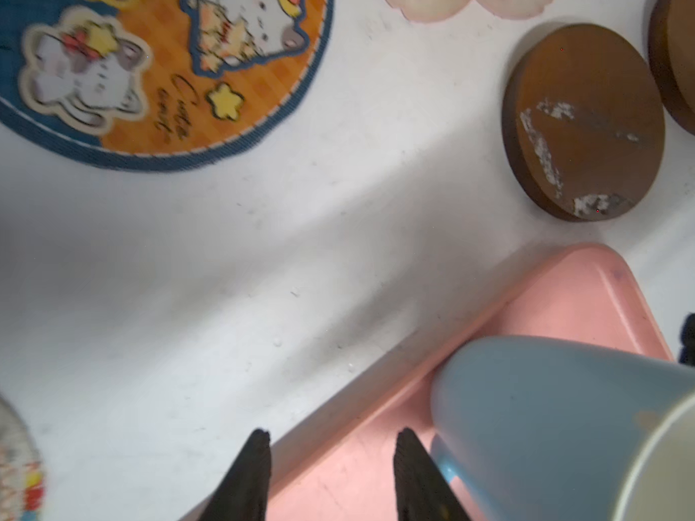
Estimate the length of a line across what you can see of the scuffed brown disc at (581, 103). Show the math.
Real span ≈ 10.8 cm
Opposite edges: (574, 24), (592, 221)
Span in the image = √((592 − 574)² + (221 − 24)²) = 198 px
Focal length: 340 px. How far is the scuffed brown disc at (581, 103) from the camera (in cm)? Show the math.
Distance = focal length × real span ÷ span in the image = 340 × 10.8 ÷ 198 = 18.5 cm
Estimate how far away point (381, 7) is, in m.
0.182
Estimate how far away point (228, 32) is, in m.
0.162
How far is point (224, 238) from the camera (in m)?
0.162
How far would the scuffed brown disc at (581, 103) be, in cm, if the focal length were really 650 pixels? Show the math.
Distance = focal length × real span ÷ span in the image = 650 × 10.8 ÷ 198 = 35.5 cm
